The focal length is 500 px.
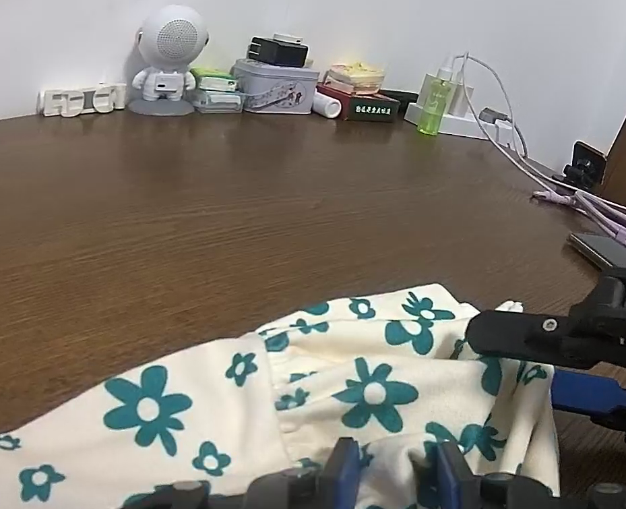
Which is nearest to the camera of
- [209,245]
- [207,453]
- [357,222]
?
[207,453]

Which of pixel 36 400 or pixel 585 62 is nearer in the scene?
pixel 36 400

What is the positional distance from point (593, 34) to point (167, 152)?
1.197 m

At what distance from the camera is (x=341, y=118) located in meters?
0.702

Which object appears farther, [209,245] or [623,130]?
[623,130]

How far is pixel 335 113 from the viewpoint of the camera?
692 mm

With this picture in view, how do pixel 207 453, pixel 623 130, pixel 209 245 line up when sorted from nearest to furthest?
1. pixel 207 453
2. pixel 209 245
3. pixel 623 130

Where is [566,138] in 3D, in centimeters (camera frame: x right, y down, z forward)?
(69.3, -35.2, 126.7)

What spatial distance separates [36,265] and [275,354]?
15.9cm

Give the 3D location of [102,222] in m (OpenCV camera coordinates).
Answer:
(-0.138, -0.024, 0.309)

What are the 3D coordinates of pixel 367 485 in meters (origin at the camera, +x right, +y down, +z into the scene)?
(0.015, 0.070, 0.141)

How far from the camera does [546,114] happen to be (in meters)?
1.161

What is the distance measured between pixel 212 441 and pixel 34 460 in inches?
2.43

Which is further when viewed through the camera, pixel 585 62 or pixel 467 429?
pixel 585 62

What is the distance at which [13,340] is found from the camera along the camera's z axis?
0.199 m

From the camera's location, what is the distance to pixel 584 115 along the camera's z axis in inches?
50.04

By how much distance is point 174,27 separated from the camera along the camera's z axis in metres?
0.524

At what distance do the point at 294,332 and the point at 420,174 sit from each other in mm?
373

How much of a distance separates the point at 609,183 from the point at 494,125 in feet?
1.472

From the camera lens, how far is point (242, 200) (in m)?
0.374

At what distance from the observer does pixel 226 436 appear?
0.158 meters

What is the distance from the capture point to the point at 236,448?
15.5 centimetres

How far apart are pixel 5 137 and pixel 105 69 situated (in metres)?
0.173
